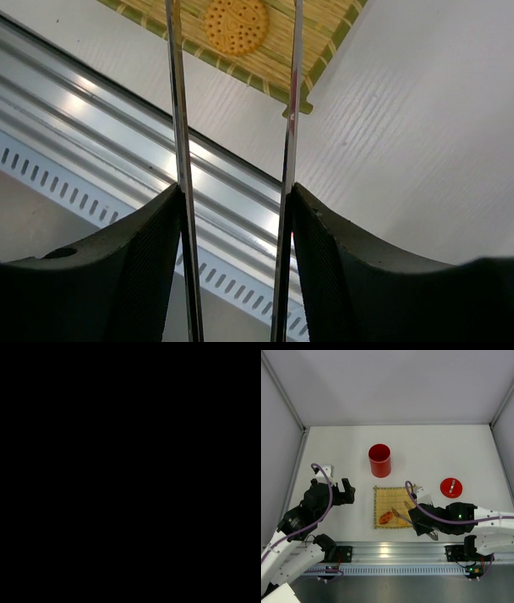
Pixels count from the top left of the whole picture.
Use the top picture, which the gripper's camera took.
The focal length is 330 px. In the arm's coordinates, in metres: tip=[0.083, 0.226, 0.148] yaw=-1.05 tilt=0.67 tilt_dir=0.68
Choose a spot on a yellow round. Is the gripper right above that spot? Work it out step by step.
Yellow round: at (236, 21)
Going straight down, the gripper lands at: (258, 132)
Error right in the picture ≈ -0.016 m
Error up in the picture ≈ 0.088 m
Picture right, in the arm's axes = (cos(yaw), sin(yaw)) = (cos(-1.05), sin(-1.05)) = (0.498, -0.867)
Picture up, in the arm's axes = (-sin(yaw), cos(yaw)) = (0.867, 0.498)
Move = error right · picture right + error up · picture up = -0.016 · (0.498, -0.867) + 0.088 · (0.867, 0.498) = (0.068, 0.058) m
Target = tip + move = (0.083, 0.226) + (0.068, 0.058) = (0.151, 0.284) m
Distance to move = √(0.068² + 0.058²) = 0.089 m
Lined up (within 0.02 m)? 0.089 ≥ 0.02, so no
